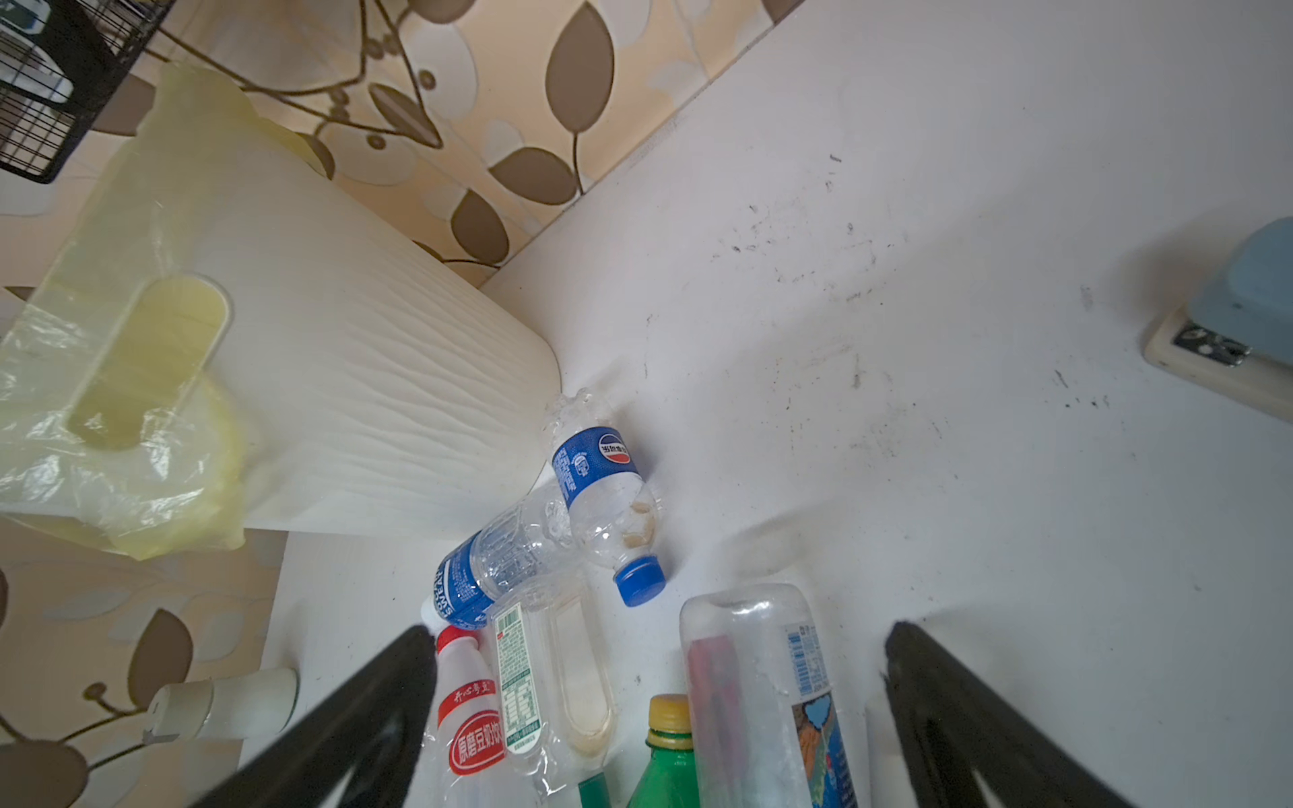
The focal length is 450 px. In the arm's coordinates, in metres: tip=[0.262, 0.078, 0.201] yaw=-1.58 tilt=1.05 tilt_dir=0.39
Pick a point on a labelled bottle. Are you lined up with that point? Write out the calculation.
Labelled bottle: at (765, 722)
Where the gripper would land if lowered straight down: (869, 646)
Gap right in the picture ≈ -0.038 m
Gap up in the picture ≈ -0.028 m
Picture right, in the arm's axes = (cos(yaw), sin(yaw)) = (cos(-1.58), sin(-1.58)) = (-0.009, -1.000)
Picture up, in the arm's axes = (-sin(yaw), cos(yaw)) = (1.000, -0.009)
Move = gap right × picture right + gap up × picture up = -0.038 × (-0.009, -1.000) + (-0.028) × (1.000, -0.009) = (-0.028, 0.038) m
New position = tip + move = (0.262, 0.078) + (-0.028, 0.038) = (0.234, 0.116) m
Distance to move = √((-0.028)² + 0.038²) = 0.047 m
Lined up (within 0.02 m)? 0.047 ≥ 0.02, so no
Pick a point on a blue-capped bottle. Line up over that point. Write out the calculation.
Blue-capped bottle: at (603, 489)
Where the gripper would land if lowered straight down: (869, 646)
Gap right in the picture ≈ -0.141 m
Gap up in the picture ≈ 0.087 m
Picture right, in the arm's axes = (cos(yaw), sin(yaw)) = (cos(-1.58), sin(-1.58)) = (-0.009, -1.000)
Picture up, in the arm's axes = (-sin(yaw), cos(yaw)) = (1.000, -0.009)
Move = gap right × picture right + gap up × picture up = -0.141 × (-0.009, -1.000) + 0.087 × (1.000, -0.009) = (0.088, 0.140) m
New position = tip + move = (0.262, 0.078) + (0.088, 0.140) = (0.350, 0.218) m
Distance to move = √(0.088² + 0.140²) = 0.165 m
Lined up before moving (within 0.02 m)? 0.165 ≥ 0.02, so no
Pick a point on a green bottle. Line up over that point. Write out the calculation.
Green bottle: at (671, 778)
Where the gripper would land if lowered straight down: (869, 646)
Gap right in the picture ≈ -0.098 m
Gap up in the picture ≈ -0.058 m
Picture right, in the arm's axes = (cos(yaw), sin(yaw)) = (cos(-1.58), sin(-1.58)) = (-0.009, -1.000)
Picture up, in the arm's axes = (-sin(yaw), cos(yaw)) = (1.000, -0.009)
Move = gap right × picture right + gap up × picture up = -0.098 × (-0.009, -1.000) + (-0.058) × (1.000, -0.009) = (-0.057, 0.099) m
New position = tip + move = (0.262, 0.078) + (-0.057, 0.099) = (0.205, 0.177) m
Distance to move = √((-0.057)² + 0.099²) = 0.114 m
Lined up before moving (within 0.02 m)? 0.114 ≥ 0.02, so no
